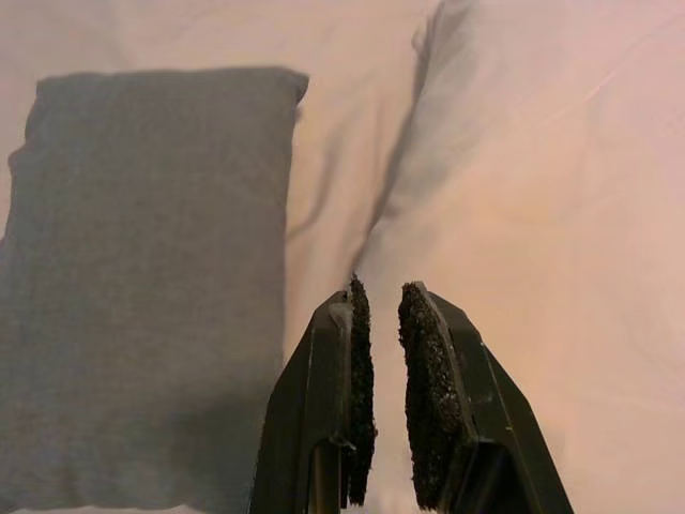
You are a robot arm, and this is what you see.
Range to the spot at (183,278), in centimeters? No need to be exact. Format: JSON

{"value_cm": 29}

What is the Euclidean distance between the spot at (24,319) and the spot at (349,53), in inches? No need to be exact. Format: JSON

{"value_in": 19}

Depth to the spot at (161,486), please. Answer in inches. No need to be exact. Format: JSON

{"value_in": 10}

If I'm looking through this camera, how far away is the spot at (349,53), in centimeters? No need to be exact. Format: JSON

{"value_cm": 58}

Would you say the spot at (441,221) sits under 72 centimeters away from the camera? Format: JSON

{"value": true}

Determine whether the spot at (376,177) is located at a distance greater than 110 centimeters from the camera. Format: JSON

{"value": false}

